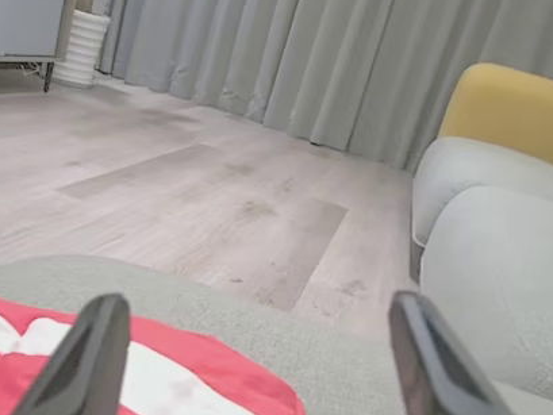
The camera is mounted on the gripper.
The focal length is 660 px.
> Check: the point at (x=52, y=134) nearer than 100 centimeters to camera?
no
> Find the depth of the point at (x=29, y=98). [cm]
268.7
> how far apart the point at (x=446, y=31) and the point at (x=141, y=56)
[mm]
1669
